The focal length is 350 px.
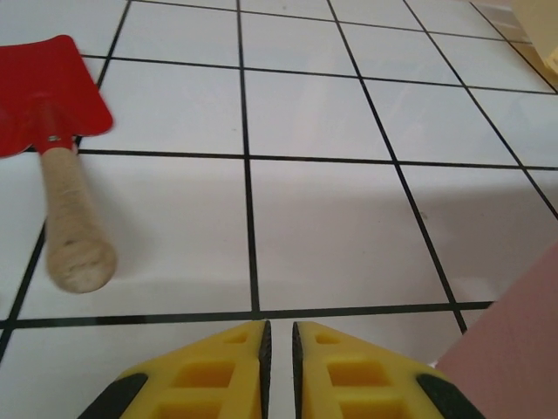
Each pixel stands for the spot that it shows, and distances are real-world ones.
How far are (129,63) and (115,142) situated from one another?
87mm

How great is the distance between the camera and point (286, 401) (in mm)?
135

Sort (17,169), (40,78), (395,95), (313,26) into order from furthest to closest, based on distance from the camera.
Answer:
1. (313,26)
2. (395,95)
3. (40,78)
4. (17,169)

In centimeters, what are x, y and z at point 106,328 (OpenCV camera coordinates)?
(-7.1, 4.9, 14.2)

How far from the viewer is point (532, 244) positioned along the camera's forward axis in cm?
20.4

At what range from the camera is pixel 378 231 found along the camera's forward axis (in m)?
0.193

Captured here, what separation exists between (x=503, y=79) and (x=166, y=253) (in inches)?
13.56

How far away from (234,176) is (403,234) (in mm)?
102

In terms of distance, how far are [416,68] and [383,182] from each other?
160 millimetres

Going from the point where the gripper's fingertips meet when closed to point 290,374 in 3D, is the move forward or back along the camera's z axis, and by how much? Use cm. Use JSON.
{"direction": "forward", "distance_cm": 4.8}

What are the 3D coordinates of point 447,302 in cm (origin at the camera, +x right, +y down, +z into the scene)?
(8.6, 4.6, 17.2)

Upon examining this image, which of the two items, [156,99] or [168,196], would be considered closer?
[168,196]

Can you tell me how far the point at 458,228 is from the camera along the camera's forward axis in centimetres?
20.3

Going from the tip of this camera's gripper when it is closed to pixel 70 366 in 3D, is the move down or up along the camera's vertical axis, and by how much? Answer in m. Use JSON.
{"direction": "down", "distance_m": 0.025}

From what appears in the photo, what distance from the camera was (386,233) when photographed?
19.3 centimetres

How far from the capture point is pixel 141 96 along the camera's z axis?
235 millimetres

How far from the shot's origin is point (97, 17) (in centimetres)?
28.9

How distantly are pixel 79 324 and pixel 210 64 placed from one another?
0.689 feet

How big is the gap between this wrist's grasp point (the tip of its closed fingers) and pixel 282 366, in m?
0.058

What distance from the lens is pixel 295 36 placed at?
1.045ft

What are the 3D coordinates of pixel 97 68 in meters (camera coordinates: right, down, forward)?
(-0.130, -0.103, 0.247)

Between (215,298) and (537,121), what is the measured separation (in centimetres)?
30.3

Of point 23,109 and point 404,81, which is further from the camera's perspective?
point 404,81

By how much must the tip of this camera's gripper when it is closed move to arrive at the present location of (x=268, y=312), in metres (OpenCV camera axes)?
(-0.006, 0.011, 0.063)

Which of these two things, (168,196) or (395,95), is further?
(395,95)

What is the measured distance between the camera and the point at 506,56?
0.357 meters

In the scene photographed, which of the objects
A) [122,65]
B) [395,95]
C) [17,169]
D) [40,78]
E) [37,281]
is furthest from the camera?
[395,95]
